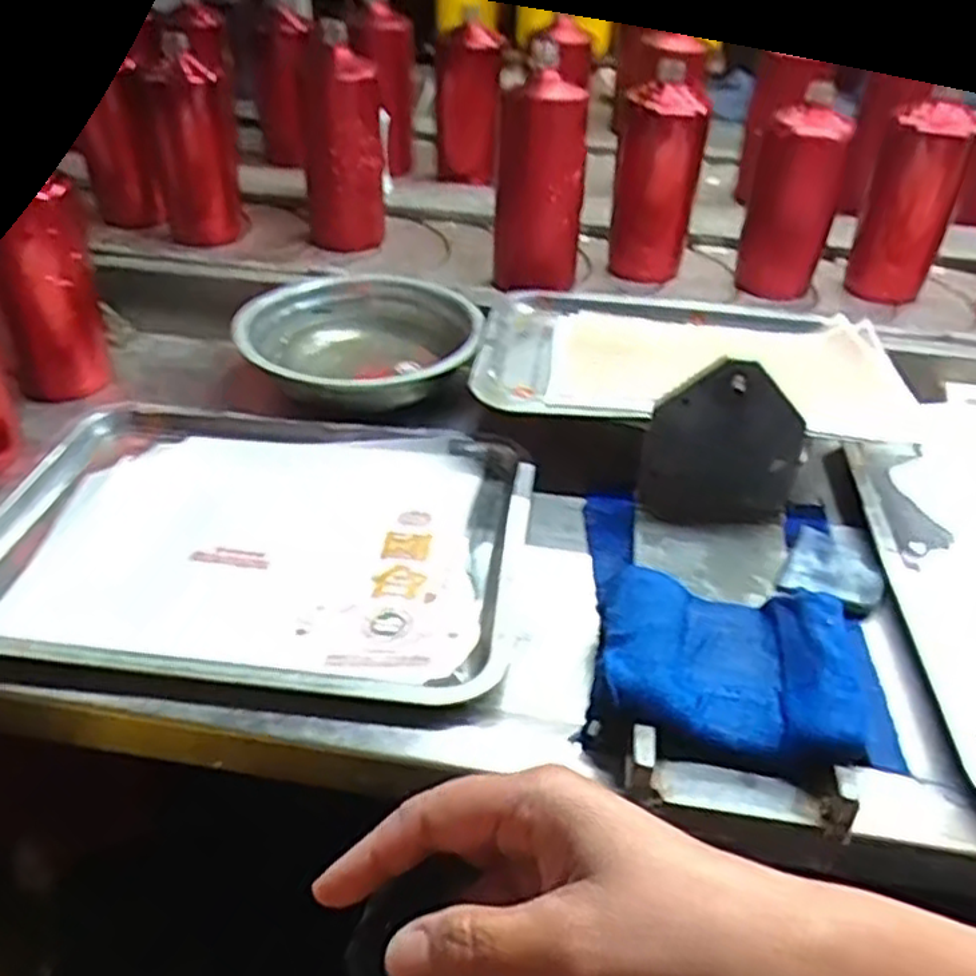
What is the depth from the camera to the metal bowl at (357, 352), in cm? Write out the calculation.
Opposite edges: (230, 336), (481, 336)
Real size across the line of sight ≈ 21.4 cm
Apparent size = 481 - 230 = 251 px
Focal length ≈ 850 px
Distance from the camera = focal length * real size / apparent size = 850 * 21.4 / 251 = 72.5 cm
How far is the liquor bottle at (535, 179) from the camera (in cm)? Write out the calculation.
Opposite edges: (549, 39), (533, 290)
Real size across the line of sight ≈ 24.0 cm
Apparent size = sqrt((549 - 533)^2 + (290 - 39)^2) = 252 px
Distance from the camera = focal length * real size / apparent size = 850 * 24.0 / 252 = 81.0 cm
